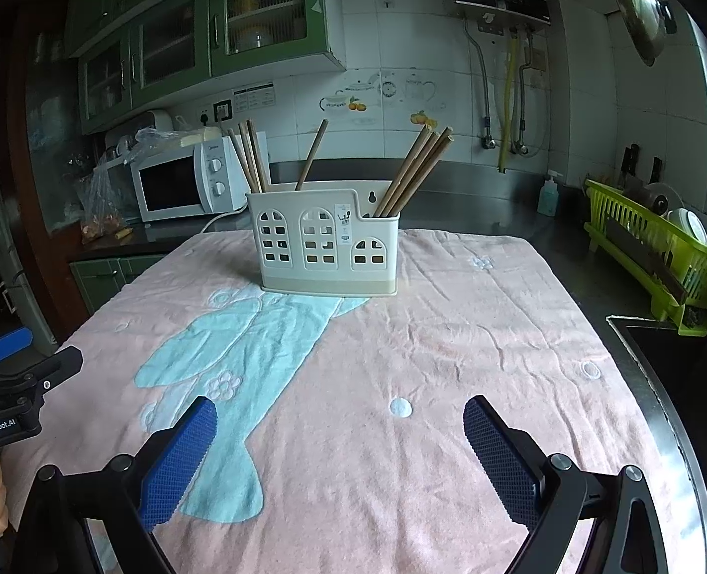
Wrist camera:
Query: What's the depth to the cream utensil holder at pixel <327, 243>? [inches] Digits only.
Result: 15
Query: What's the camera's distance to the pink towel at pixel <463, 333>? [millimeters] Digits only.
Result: 329
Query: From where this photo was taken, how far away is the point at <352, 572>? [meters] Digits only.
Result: 0.13
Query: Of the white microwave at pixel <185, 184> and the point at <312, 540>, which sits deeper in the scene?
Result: white microwave at pixel <185, 184>
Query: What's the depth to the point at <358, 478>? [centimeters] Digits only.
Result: 19
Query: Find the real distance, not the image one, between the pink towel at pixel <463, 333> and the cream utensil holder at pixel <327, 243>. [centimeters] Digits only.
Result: 20
